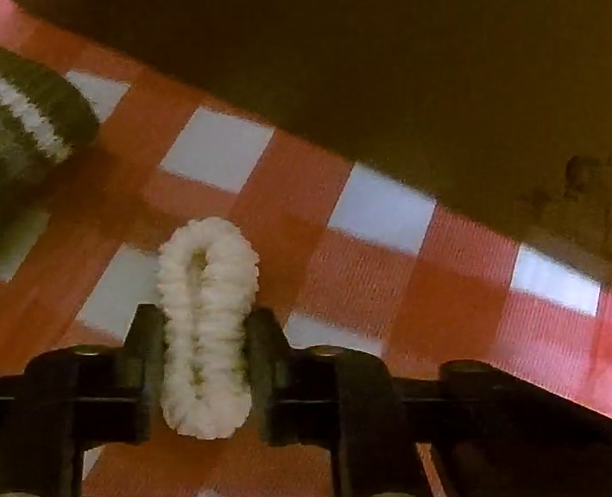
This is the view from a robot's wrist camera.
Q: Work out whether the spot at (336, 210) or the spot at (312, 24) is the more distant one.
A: The spot at (336, 210)
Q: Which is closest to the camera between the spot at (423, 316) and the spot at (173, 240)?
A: The spot at (173, 240)
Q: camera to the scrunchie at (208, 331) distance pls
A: About 13.5 cm
